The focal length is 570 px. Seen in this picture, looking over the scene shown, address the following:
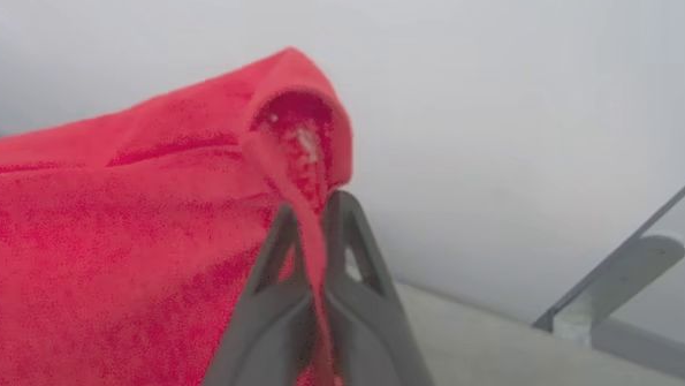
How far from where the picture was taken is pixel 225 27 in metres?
0.341

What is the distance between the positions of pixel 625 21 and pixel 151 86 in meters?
0.301

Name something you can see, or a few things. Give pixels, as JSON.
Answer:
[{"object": "grey bracket", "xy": [610, 281]}]

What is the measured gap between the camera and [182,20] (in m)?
0.342

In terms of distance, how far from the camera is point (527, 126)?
0.369m

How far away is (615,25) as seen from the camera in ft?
0.988

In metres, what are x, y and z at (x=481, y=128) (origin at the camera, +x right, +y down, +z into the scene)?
(0.090, -0.043, 0.376)

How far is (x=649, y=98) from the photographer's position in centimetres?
33.6

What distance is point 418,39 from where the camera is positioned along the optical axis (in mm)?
328

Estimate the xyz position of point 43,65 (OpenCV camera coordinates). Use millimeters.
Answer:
(-216, -91, 391)

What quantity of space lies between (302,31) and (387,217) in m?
0.183

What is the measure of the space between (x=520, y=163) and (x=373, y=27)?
0.145 metres

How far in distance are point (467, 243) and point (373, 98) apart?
0.163 metres

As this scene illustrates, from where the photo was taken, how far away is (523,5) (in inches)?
11.82

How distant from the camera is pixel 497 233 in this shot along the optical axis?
0.454 metres
